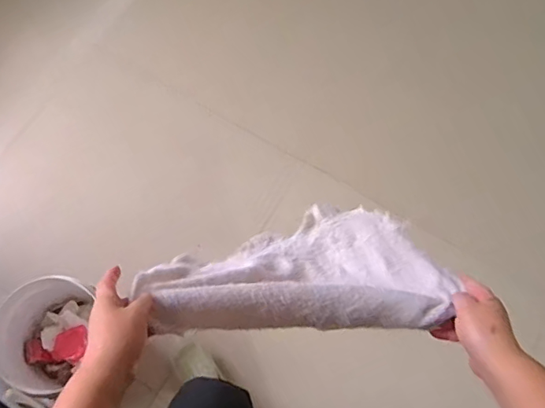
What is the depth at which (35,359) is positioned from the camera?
1178 mm

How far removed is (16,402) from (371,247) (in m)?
0.810

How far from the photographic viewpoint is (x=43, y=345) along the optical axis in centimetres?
119.5

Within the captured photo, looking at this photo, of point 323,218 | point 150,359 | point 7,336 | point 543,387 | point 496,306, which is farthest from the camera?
point 150,359

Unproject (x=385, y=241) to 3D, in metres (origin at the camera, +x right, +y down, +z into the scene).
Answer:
(0.164, 0.057, 0.740)

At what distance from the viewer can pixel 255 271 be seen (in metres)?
0.658

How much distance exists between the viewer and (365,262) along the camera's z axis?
716mm

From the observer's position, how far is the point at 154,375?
4.261 ft

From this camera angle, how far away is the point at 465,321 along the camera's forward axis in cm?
55.1

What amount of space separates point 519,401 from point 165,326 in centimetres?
35.6

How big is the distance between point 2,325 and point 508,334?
1.028 meters

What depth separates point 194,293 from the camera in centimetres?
53.0

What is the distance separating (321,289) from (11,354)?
859 millimetres

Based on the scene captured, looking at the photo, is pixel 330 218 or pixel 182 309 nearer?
pixel 182 309

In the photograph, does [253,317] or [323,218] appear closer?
[253,317]

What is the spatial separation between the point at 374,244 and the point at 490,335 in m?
0.232

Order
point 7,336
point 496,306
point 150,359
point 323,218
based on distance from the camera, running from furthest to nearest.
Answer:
point 150,359, point 7,336, point 323,218, point 496,306

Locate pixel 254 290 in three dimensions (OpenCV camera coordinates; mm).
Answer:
(-21, 100, 555)

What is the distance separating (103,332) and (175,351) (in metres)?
0.871

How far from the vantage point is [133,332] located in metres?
0.450

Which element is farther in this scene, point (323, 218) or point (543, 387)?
point (323, 218)

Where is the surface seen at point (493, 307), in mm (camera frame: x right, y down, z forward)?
(240, 116, 562)

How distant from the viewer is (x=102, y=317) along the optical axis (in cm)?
45.1
